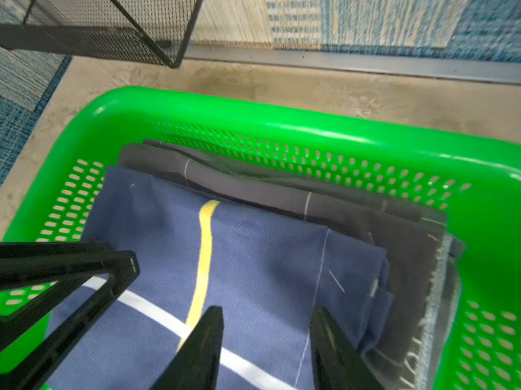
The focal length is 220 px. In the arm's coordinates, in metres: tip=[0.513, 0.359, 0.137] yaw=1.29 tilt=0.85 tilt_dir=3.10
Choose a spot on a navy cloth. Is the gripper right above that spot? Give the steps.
Navy cloth: pixel (280, 261)
Spot straight below the gripper: (284, 312)
Offset right in the picture ≈ -0.001 m
Offset up in the picture ≈ 0.026 m
Picture right, in the arm's axes = (cos(yaw), sin(yaw)) = (cos(1.29), sin(1.29)) = (0.277, 0.961)
Picture up, in the arm's axes = (-sin(yaw), cos(yaw)) = (-0.961, 0.277)
Move = offset right · picture right + offset up · picture up = -0.001 · (0.277, 0.961) + 0.026 · (-0.961, 0.277) = (-0.025, 0.006) m
Goal = tip + move = (0.513, 0.359) + (-0.025, 0.006) = (0.488, 0.365) m
Length of the move = √((-0.025)² + 0.006²) = 0.026 m
Lined up (within 0.02 m)? 0.026 ≥ 0.02, so no
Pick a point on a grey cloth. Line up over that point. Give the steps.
Grey cloth: pixel (410, 239)
Spot straight below the gripper: (284, 312)
Offset right in the picture ≈ 0.066 m
Offset up in the picture ≈ 0.034 m
Picture right, in the arm's axes = (cos(yaw), sin(yaw)) = (cos(1.29), sin(1.29)) = (0.277, 0.961)
Picture up, in the arm's axes = (-sin(yaw), cos(yaw)) = (-0.961, 0.277)
Move = offset right · picture right + offset up · picture up = 0.066 · (0.277, 0.961) + 0.034 · (-0.961, 0.277) = (-0.014, 0.073) m
Goal = tip + move = (0.513, 0.359) + (-0.014, 0.073) = (0.499, 0.432) m
Length of the move = √((-0.014)² + 0.073²) = 0.074 m
Lined up already (within 0.02 m)? 0.074 ≥ 0.02, so no
